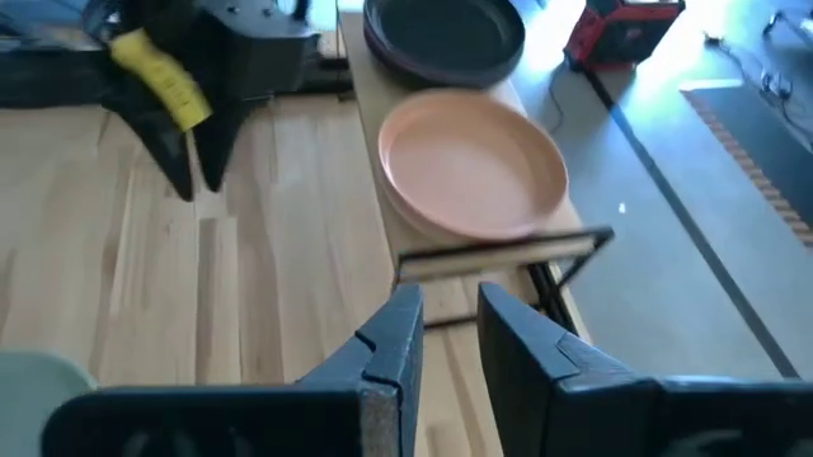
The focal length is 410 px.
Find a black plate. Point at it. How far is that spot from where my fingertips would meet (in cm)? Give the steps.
Where the fingertips would meet: pixel (454, 299), depth ≈ 10.9 cm
Black plate: pixel (445, 42), depth ≈ 48.7 cm
Forward = object depth - fingertip depth = 48.7 - 10.9 = 37.8 cm
Right of the fingertips ≈ 2.6 cm
Down from the fingertips ≈ -24.0 cm
Straight-line distance = √(forward² + right² + down²) = √(37.8² + 2.6² + (-24.0)²) = 44.9 cm
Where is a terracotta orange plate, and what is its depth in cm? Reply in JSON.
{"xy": [473, 164], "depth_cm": 43.9}
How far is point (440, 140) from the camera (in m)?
0.45
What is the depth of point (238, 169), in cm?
56.9
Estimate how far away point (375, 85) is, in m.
0.48
